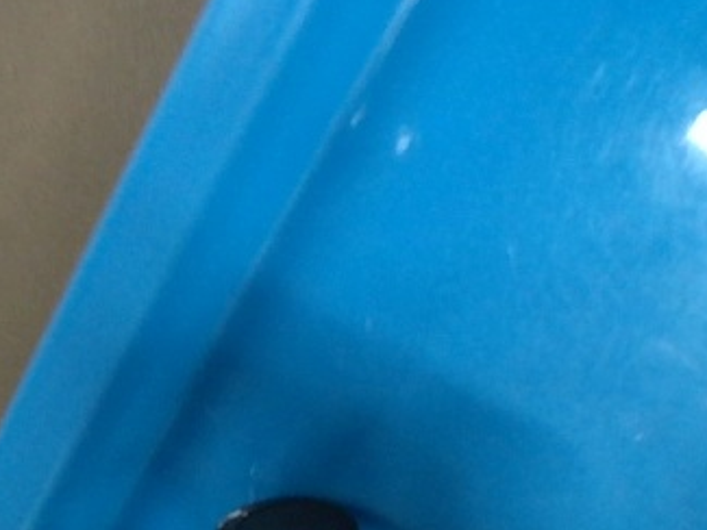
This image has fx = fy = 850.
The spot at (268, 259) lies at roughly 16.8 cm from the camera.
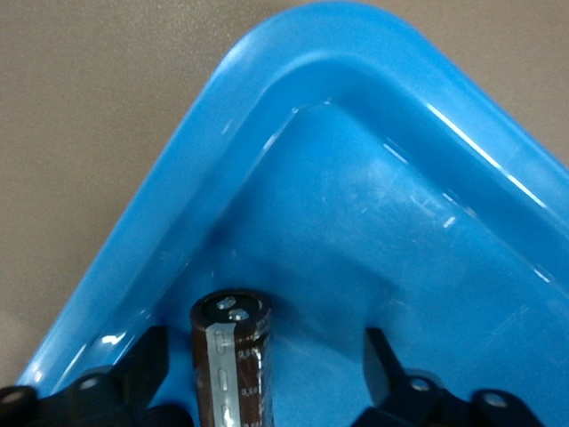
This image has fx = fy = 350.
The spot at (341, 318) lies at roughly 14.2 cm from the camera.
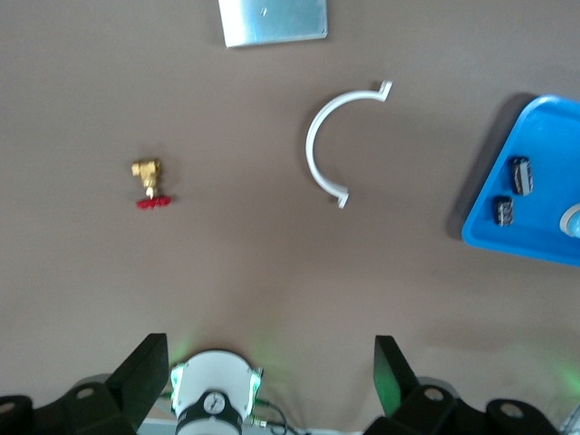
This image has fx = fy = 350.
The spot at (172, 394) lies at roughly 71.5 cm from the camera.
